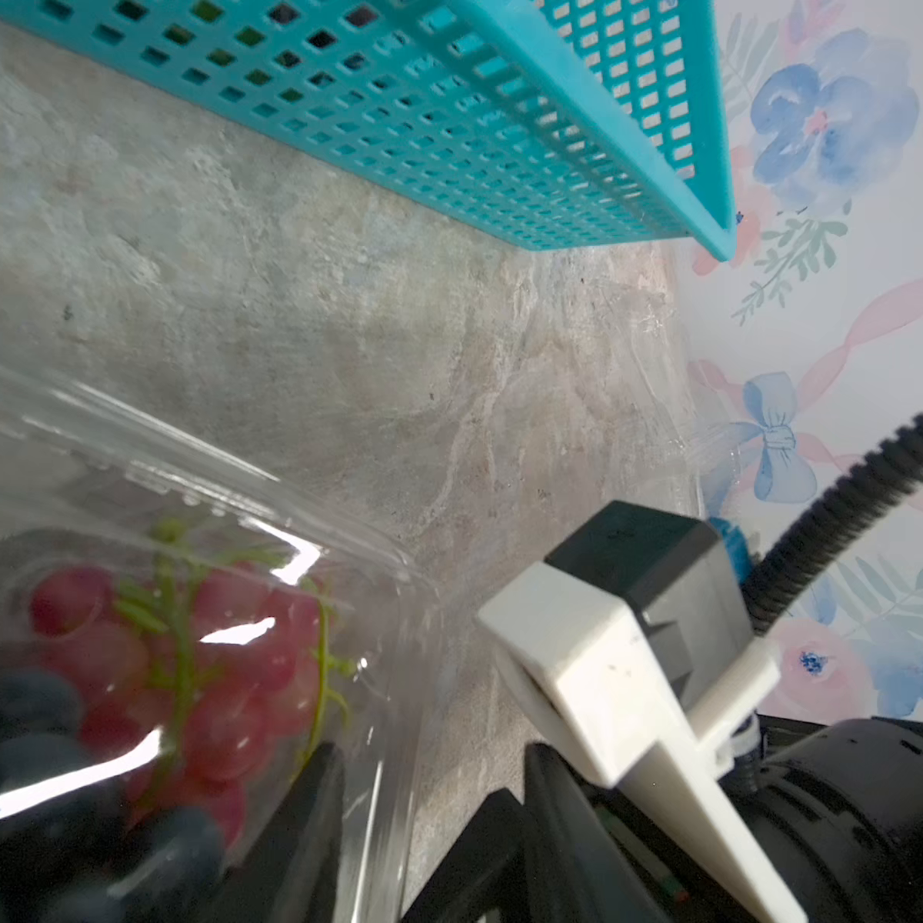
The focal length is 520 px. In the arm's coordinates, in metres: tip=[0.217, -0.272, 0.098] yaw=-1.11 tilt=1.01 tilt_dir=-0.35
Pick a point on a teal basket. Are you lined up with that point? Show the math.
Teal basket: pixel (377, 78)
Spot straight below the gripper: (210, 688)
Error right in the image ≈ 0.002 m
Error up in the image ≈ 0.150 m
Image right, in the arm's axes = (cos(yaw), sin(yaw)) = (cos(-1.11), sin(-1.11)) = (0.445, -0.896)
Image up, in the arm's axes = (-sin(yaw), cos(yaw)) = (0.896, 0.445)
Move = error right * image right + error up * image up = 0.002 * (0.445, -0.896) + 0.150 * (0.896, 0.445) = (0.135, 0.065) m
New position = tip + move = (0.217, -0.272) + (0.135, 0.065) = (0.352, -0.207) m
Length of the move = sqrt(0.135^2 + 0.065^2) = 0.150 m
Lined up (within 0.02 m)? 0.150 >= 0.02, so no
